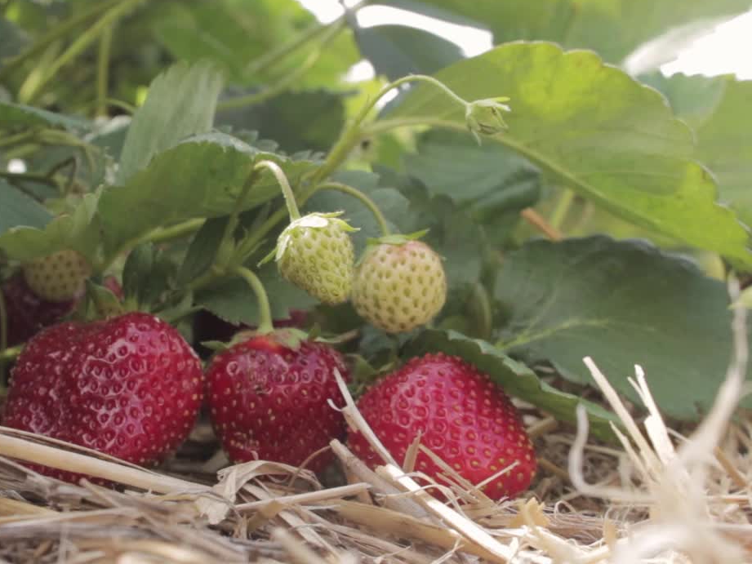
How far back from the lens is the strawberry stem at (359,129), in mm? 294 mm
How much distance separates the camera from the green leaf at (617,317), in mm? 323 mm
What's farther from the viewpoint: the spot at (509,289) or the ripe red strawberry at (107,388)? The spot at (509,289)
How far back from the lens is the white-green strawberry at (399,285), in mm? 288 mm
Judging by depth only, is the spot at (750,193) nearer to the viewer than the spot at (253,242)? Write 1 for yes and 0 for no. 0
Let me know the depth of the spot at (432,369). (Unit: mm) 294 mm
